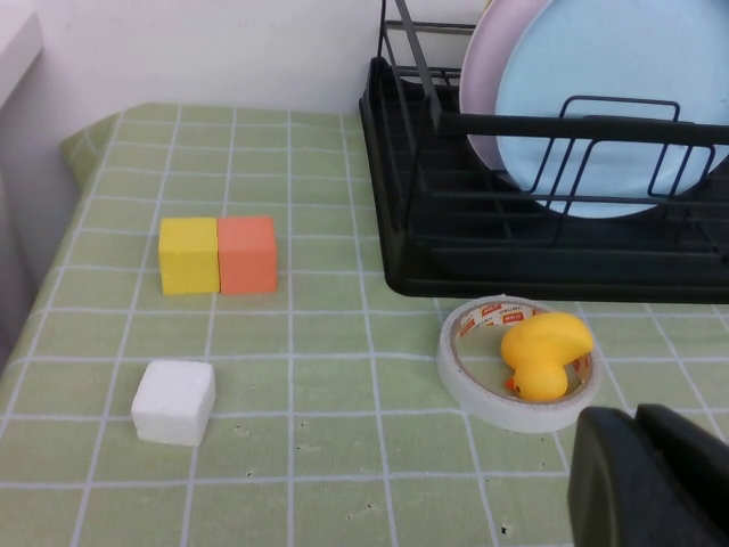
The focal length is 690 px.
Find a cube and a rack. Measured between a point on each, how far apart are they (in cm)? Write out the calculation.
Cube: at (172, 401), depth ≈ 35.1 cm
Rack: at (399, 244), depth ≈ 46.3 cm
Gap in the image plane ≈ 14.9 cm
Depth gap = 46.3 − 35.1 = 11.2 cm
Distance = √(gap in the image plane² + depth gap²) = √(14.9² + 11.2²) = 18.6 cm
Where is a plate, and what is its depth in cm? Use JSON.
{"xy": [615, 80], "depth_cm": 49.9}
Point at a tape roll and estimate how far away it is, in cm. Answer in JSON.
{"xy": [467, 382], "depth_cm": 38.8}
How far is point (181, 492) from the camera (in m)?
0.339
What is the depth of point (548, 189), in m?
0.524
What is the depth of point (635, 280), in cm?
47.7
